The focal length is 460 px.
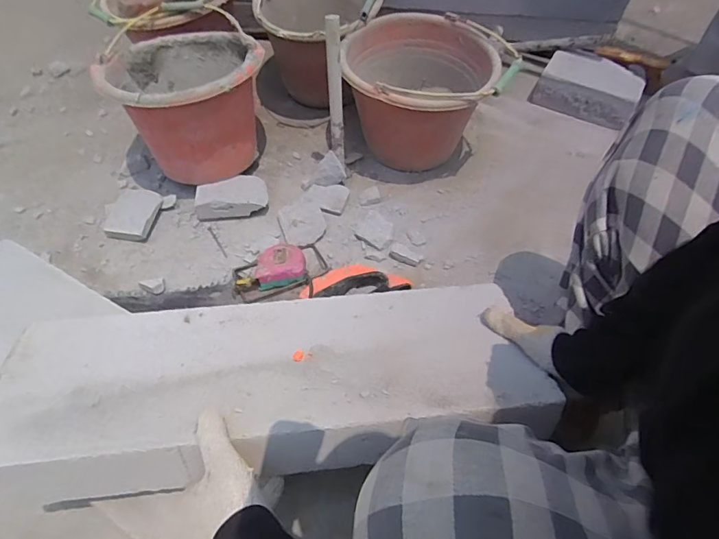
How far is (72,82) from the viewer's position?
1.09 metres

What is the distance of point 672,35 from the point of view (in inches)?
43.97

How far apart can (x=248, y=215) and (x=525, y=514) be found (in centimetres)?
74.2

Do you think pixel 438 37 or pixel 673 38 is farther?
pixel 673 38

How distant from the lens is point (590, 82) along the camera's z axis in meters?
0.93

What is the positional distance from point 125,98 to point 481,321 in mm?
610

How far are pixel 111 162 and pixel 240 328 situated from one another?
1.992 feet

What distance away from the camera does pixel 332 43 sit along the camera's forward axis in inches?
27.91

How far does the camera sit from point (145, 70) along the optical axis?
2.797 ft

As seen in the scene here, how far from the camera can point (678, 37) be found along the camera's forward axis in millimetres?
1111

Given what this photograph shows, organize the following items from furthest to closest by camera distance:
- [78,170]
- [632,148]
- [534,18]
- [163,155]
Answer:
[534,18], [78,170], [163,155], [632,148]

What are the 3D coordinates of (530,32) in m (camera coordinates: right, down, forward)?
(0.406, -0.562, 1.082)

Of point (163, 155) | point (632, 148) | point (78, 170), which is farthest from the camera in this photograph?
point (78, 170)

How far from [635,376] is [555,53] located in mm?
798

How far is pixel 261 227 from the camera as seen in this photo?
84.0cm

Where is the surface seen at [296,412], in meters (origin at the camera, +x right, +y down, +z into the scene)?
(-0.063, 0.143, 0.456)

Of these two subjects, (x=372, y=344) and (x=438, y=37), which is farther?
(x=438, y=37)

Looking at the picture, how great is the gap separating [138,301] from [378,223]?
426 mm

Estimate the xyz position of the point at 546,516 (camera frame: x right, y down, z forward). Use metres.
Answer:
(0.083, 0.109, 0.202)

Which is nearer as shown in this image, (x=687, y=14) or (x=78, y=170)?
(x=78, y=170)

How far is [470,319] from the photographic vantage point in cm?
56.6

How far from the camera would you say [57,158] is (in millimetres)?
948

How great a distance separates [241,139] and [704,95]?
681mm
